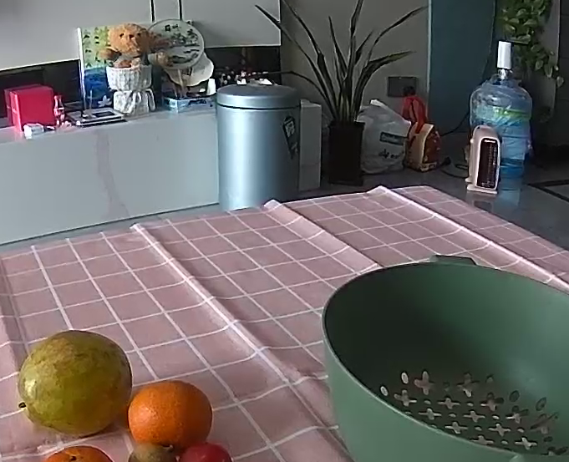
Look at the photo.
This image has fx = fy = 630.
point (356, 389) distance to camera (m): 0.28
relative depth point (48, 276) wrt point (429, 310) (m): 0.15
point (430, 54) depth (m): 2.65
